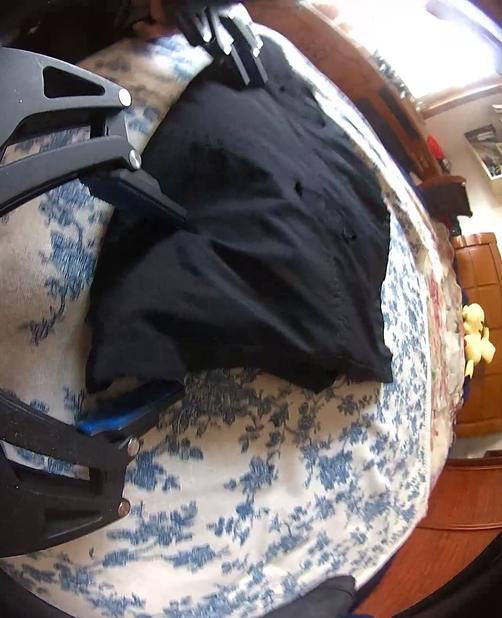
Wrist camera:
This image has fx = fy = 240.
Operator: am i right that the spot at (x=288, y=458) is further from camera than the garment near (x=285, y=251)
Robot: Yes
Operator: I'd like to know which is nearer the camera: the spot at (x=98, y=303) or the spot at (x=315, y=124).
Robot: Looks like the spot at (x=98, y=303).
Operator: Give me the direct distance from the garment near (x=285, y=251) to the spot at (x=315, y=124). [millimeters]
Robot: Around 250 mm, point to point.
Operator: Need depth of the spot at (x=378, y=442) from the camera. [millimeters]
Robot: Close to 253 mm.
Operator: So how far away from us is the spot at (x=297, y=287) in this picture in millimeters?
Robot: Estimated at 127 mm.
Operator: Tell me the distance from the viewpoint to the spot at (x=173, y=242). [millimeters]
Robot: Maybe 104 mm.
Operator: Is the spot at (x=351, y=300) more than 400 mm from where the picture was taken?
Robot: No
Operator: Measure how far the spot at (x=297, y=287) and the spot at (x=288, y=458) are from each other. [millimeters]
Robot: roughly 143 mm
